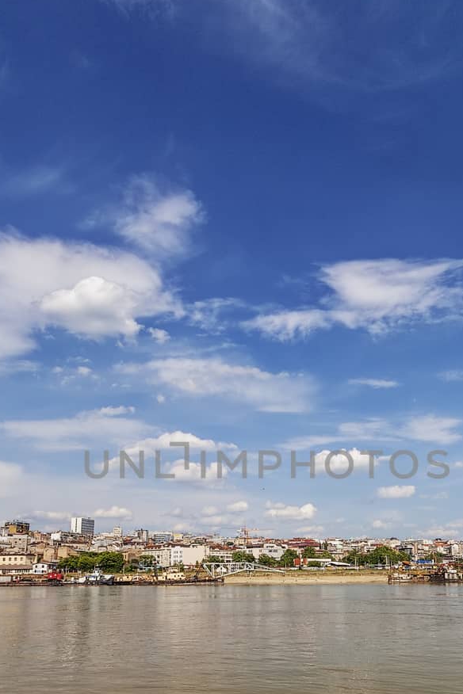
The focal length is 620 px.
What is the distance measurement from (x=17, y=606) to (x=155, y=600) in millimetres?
17584

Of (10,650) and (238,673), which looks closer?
(238,673)

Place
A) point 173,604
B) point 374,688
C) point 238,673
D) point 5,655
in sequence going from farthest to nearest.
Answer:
1. point 173,604
2. point 5,655
3. point 238,673
4. point 374,688

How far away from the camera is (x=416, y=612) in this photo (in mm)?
42345

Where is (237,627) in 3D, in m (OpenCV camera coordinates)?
(0.32, 16.88, 33.91)

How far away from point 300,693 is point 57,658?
36.2ft

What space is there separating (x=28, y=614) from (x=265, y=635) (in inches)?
922

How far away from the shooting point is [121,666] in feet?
62.6

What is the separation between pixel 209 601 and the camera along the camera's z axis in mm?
63940

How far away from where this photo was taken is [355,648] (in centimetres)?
2271

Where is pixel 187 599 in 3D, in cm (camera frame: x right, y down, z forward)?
(-529, 3080, 6930)

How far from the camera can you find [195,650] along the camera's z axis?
902 inches

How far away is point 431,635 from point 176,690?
16.9m

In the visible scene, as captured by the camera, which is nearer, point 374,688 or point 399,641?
point 374,688

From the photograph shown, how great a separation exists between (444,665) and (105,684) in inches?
416

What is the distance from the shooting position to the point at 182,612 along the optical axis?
46339mm

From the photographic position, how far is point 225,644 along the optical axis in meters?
25.1

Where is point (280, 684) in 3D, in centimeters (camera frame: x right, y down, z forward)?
(132, 943, 1546)

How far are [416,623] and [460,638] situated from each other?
9287 millimetres

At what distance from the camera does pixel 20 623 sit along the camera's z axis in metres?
36.0

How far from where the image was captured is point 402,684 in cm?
1487

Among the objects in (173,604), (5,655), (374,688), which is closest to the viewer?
(374,688)

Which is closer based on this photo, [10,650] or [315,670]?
[315,670]
